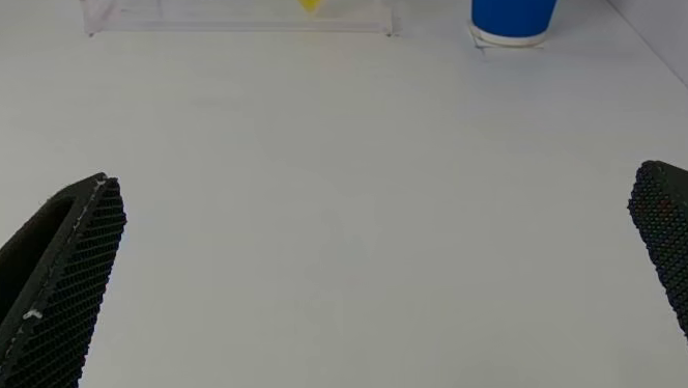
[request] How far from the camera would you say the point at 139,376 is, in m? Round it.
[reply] 0.26 metres
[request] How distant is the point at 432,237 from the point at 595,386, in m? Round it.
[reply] 0.10 metres
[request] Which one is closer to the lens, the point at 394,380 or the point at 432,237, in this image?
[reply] the point at 394,380
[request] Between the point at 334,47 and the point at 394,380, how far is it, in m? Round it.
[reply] 0.30 metres
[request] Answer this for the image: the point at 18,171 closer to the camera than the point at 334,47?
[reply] yep
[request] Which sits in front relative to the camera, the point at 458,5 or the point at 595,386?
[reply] the point at 595,386
